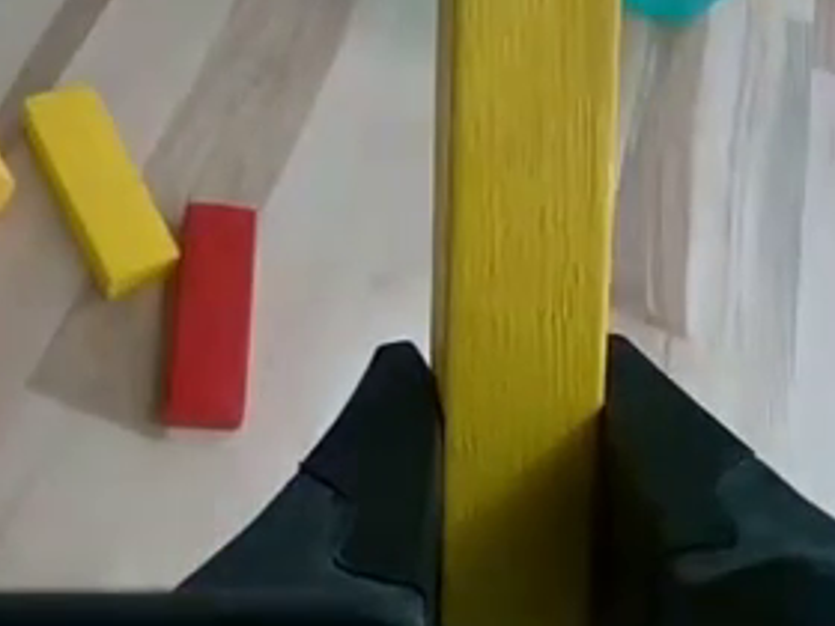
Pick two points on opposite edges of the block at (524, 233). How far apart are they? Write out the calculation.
Physical span ≈ 1.5 cm
Edge pixels: (438, 228), (613, 239)
Apparent span = √((613 − 438)² + (239 − 228)²) = 175 px
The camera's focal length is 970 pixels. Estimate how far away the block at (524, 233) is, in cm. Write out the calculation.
Depth = focal length × physical span ÷ apparent span = 970 × 1.5 ÷ 175 = 8.3 cm
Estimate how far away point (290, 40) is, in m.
0.40
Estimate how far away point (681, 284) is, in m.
0.39
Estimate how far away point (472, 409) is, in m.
0.09
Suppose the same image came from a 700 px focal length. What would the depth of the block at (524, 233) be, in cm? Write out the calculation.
Depth = focal length × physical span ÷ apparent span = 700 × 1.5 ÷ 175 = 6.0 cm
